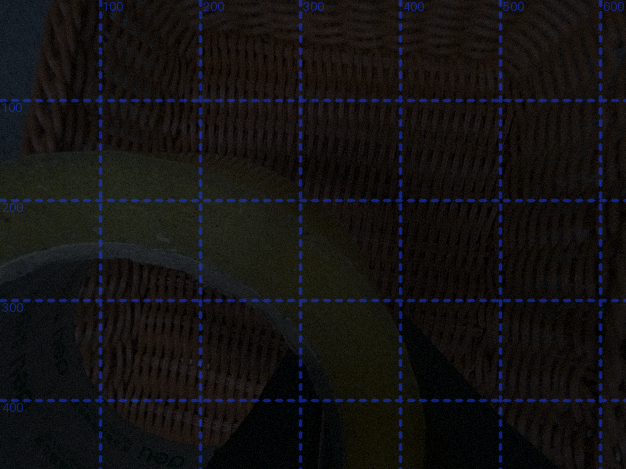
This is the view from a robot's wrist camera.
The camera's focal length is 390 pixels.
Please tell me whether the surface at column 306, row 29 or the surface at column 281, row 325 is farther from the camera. surface at column 306, row 29
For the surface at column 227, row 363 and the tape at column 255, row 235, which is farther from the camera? surface at column 227, row 363
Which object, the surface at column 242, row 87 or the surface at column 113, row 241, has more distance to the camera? surface at column 242, row 87
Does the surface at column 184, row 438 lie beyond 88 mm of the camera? yep
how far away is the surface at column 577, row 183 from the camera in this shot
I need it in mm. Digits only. 155
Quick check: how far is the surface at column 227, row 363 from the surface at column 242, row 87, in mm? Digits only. 142
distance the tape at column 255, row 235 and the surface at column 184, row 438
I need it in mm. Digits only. 175
